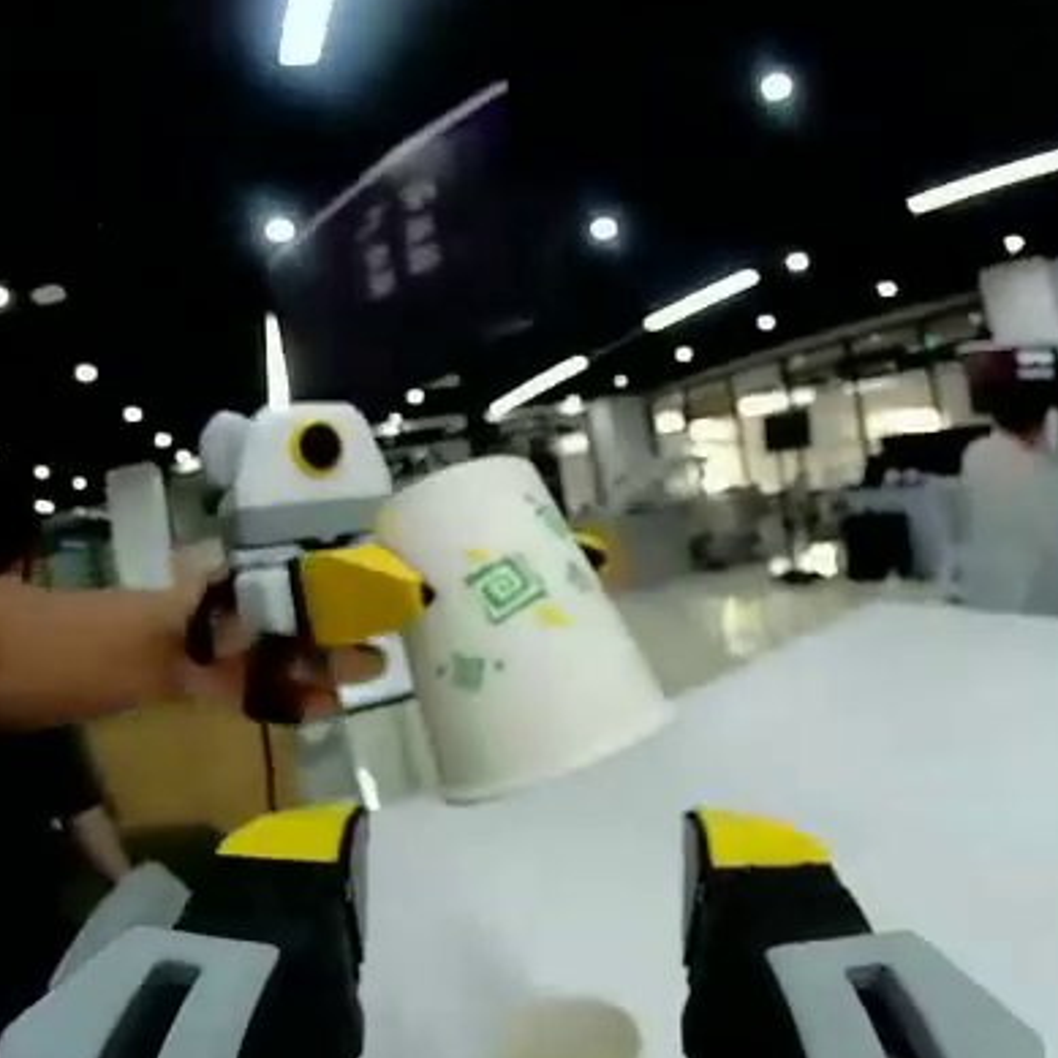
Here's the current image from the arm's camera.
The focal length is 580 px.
End to end, the tilted bigger cup spans about 8 cm.
The true width of the tilted bigger cup is 5 cm.
